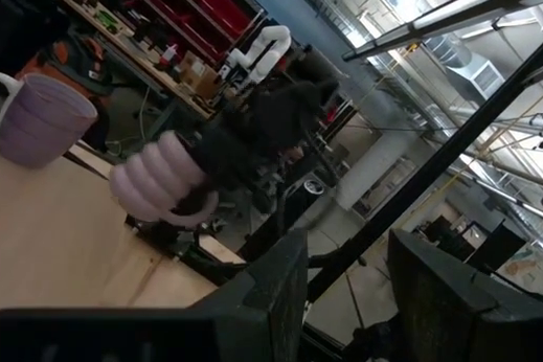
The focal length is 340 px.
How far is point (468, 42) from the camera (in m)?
3.763
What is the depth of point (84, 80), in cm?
233.6
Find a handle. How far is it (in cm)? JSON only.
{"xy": [13, 85], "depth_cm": 39.7}
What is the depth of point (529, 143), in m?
3.922
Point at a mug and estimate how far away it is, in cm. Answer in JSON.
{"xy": [45, 117], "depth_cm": 40.1}
